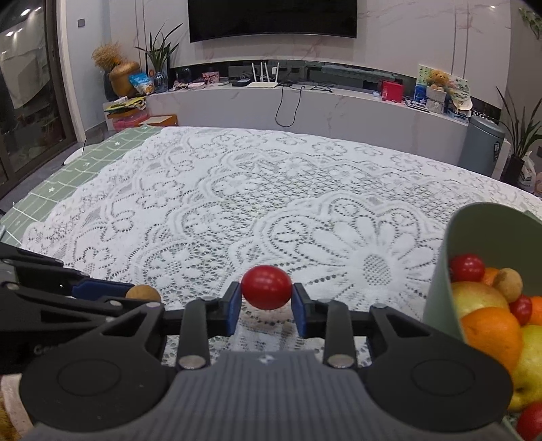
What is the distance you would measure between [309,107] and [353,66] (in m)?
0.502

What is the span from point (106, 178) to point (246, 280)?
1.188 feet

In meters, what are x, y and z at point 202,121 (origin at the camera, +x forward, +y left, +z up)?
(1.781, 0.494, 0.811)

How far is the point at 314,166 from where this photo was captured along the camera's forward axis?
1.187 feet

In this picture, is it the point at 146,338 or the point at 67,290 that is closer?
the point at 146,338

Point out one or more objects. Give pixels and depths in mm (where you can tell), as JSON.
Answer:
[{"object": "red cherry tomato", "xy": [267, 287], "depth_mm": 136}, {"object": "green bowl", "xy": [440, 292], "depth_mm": 103}, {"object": "white lace tablecloth", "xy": [237, 210]}, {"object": "green checked mat", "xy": [78, 170], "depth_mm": 412}]

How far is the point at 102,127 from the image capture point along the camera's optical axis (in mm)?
2117

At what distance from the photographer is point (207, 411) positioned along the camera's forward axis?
0.128ft

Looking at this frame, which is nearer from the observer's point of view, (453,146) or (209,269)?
(209,269)

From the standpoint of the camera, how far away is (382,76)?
1429 mm

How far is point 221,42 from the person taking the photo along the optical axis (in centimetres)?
155.2

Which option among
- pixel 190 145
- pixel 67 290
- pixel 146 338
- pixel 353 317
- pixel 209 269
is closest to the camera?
pixel 146 338

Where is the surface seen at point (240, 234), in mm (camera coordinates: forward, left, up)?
(251, 26, -6)

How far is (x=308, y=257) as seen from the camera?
224mm

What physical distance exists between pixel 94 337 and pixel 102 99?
2.980m

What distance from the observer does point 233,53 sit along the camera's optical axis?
5.248 feet

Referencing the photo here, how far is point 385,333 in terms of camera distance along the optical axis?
0.068m

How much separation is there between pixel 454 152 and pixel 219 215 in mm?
1713
